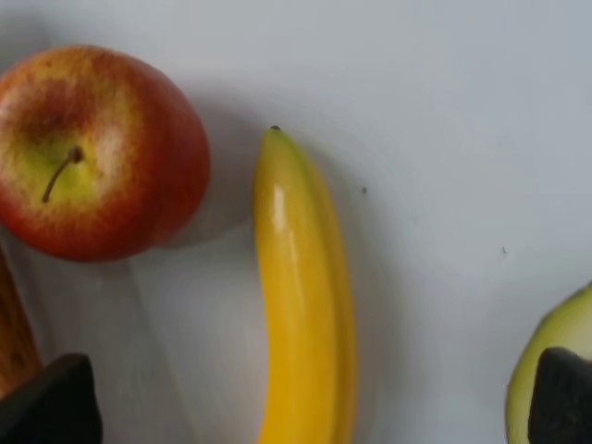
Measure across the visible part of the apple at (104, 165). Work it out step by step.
Physical span ~ 7.2 cm
Edges: (104, 49), (104, 260)
Span in the image = 260 - 49 = 211 px
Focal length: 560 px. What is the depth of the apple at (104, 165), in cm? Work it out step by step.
Depth = focal length * physical span / span in the image = 560 * 7.2 / 211 = 19.1 cm
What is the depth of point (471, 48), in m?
0.253
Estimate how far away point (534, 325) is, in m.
0.257
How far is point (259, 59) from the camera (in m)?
0.258
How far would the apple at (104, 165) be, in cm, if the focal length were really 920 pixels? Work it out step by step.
Depth = focal length * physical span / span in the image = 920 * 7.2 / 211 = 31.4 cm
